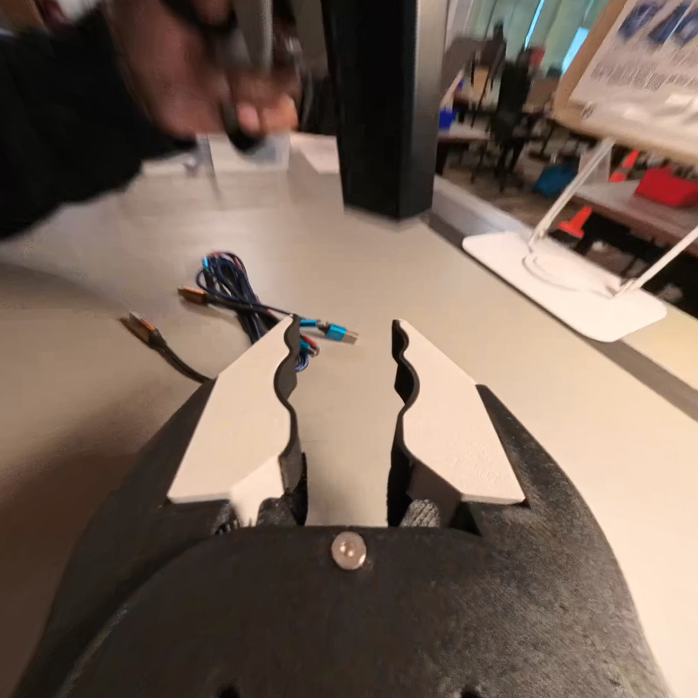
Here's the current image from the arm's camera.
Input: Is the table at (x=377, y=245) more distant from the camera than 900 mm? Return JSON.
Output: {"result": false}
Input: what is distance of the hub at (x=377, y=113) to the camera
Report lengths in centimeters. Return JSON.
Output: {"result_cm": 12.1}
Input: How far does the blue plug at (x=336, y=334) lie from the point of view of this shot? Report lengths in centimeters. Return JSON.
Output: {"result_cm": 25.6}
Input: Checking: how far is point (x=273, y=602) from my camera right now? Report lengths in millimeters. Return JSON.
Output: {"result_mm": 45}
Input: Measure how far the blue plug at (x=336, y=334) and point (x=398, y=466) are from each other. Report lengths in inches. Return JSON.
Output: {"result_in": 7.4}
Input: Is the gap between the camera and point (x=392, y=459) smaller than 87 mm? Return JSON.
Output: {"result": false}
